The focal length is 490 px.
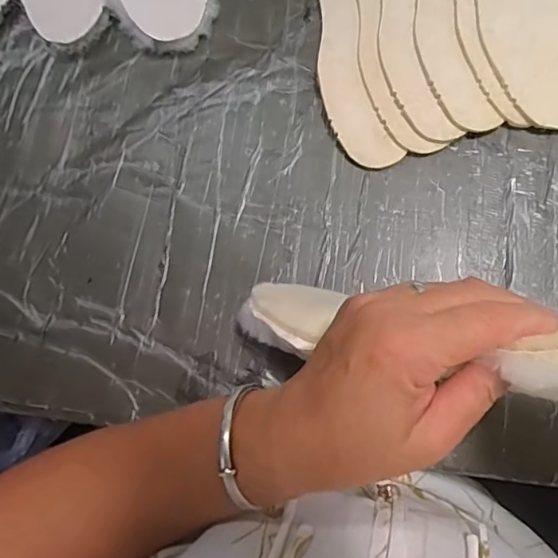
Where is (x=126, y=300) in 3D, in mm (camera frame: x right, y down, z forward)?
(-124, 15, 429)

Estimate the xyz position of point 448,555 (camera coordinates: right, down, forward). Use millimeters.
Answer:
(81, 130, 239)

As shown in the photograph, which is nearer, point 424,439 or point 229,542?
point 424,439

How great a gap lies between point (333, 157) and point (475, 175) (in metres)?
0.122

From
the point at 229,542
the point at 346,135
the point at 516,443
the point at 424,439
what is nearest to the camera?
the point at 424,439

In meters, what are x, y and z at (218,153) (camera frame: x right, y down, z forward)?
(-0.052, -0.112, 0.436)

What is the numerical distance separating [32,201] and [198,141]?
153 mm

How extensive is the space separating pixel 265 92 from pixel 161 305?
207 millimetres

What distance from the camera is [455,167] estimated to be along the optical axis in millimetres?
398

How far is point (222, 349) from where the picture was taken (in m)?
0.407

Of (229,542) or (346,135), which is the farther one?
(346,135)

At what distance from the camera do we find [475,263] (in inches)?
15.12

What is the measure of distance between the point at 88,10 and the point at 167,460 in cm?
40.0

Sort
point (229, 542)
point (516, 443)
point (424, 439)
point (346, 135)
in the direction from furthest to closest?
point (346, 135) → point (516, 443) → point (229, 542) → point (424, 439)

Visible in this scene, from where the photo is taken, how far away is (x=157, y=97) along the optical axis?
45.1 centimetres

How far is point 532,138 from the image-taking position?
0.389 meters

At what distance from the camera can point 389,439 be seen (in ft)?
0.660

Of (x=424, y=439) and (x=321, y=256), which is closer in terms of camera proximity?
(x=424, y=439)

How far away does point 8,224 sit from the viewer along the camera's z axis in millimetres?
450

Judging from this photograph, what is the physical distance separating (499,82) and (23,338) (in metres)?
0.446

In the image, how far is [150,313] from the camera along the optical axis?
0.422 metres

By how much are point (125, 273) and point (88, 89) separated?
18.2cm

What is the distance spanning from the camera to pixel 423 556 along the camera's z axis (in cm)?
23.8
